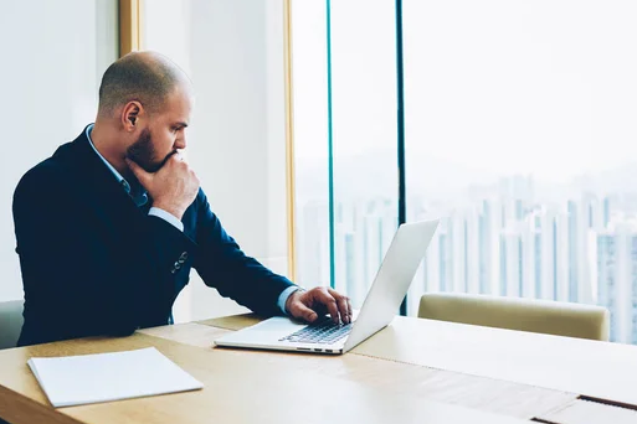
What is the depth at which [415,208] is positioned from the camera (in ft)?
11.0

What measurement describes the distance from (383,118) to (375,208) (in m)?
0.47

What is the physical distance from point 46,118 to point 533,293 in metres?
2.20

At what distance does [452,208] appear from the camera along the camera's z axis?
10.5ft

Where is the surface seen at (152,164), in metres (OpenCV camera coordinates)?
(-0.47, -0.13, 1.88)

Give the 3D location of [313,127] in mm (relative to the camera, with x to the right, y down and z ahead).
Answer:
(-28, -470, 3732)

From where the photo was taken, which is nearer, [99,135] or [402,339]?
[402,339]

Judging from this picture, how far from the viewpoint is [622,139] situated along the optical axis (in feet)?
8.76

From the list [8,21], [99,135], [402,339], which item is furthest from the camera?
[8,21]

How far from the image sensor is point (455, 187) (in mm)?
3171

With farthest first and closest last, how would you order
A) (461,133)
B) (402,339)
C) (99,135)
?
(461,133), (99,135), (402,339)

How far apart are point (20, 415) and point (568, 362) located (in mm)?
987

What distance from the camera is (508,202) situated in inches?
118

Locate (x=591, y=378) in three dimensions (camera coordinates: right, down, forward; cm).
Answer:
(48, 29, 119)

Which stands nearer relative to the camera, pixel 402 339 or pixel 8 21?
pixel 402 339

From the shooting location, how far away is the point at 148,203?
1.86 meters

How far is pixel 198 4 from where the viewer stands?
3.31 m

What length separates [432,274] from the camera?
3274 millimetres

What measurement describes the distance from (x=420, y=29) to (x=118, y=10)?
1.44 metres

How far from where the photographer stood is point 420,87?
330 centimetres

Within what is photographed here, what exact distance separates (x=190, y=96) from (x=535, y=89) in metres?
1.66

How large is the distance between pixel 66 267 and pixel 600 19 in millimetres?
2267
